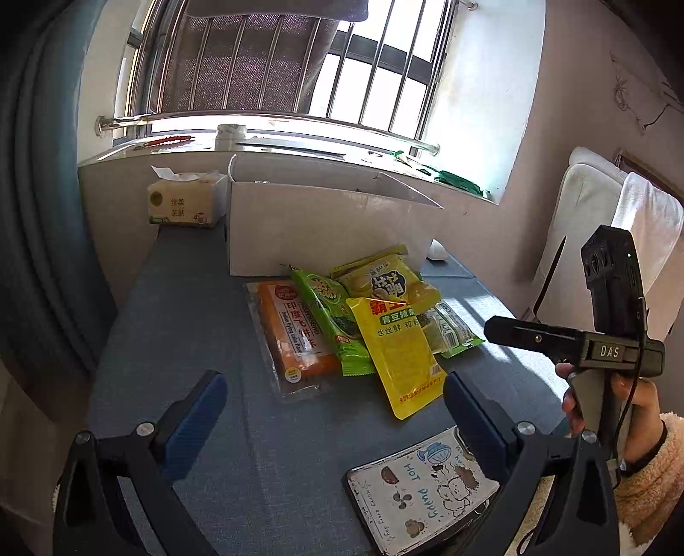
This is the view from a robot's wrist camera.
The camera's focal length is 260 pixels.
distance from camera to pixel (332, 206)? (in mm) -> Looks like 289 millimetres.
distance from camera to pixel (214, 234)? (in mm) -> Looks like 384 millimetres.
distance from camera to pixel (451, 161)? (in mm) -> Looks like 883 millimetres.
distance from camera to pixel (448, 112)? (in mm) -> Looks like 840 millimetres.
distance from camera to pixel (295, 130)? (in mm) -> Looks like 851 millimetres.
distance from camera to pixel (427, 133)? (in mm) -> Looks like 990 millimetres.
